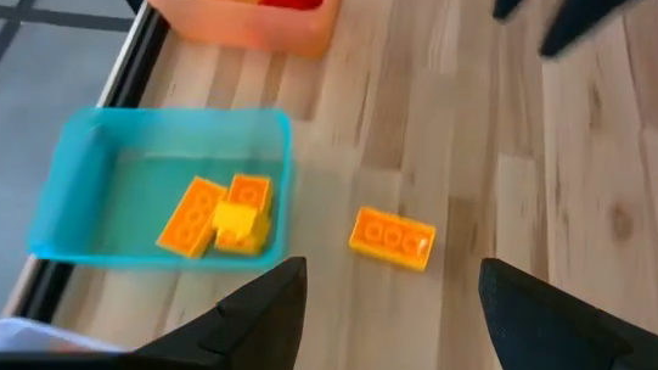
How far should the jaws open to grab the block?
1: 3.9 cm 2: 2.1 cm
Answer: 1
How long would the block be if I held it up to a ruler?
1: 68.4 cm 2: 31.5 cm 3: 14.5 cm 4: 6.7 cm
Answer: 4
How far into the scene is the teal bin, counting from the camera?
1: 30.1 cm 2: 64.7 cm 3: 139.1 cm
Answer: 1
